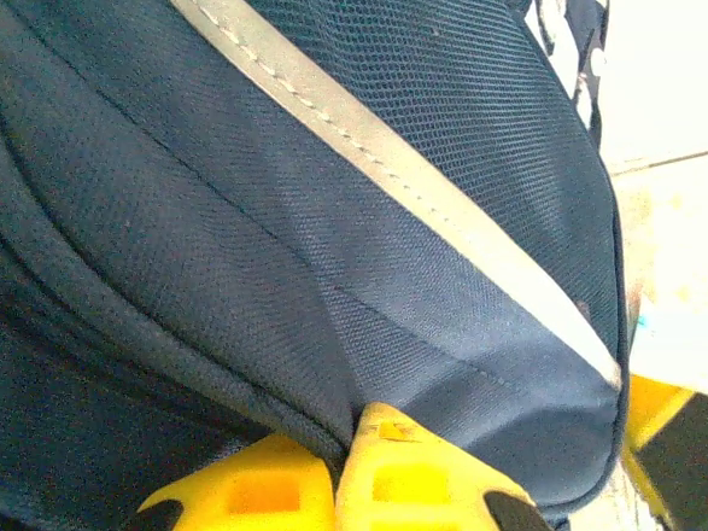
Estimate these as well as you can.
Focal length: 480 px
- Which of the surface at (37,127) and the surface at (700,505) is the camera farther from?
= surface at (700,505)
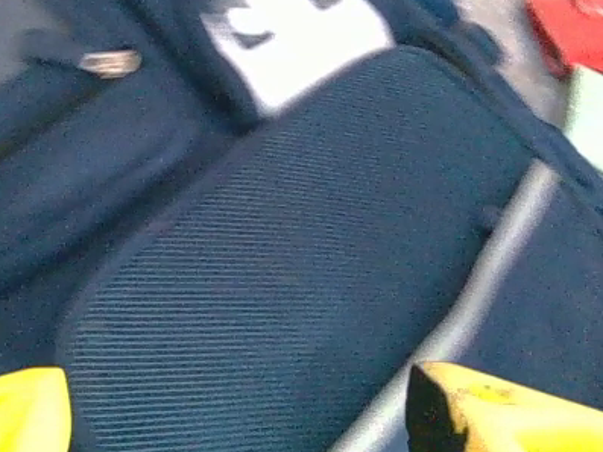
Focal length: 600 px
- Which of the surface at (175,237) and the surface at (457,137) is the camera farther from?
= surface at (457,137)
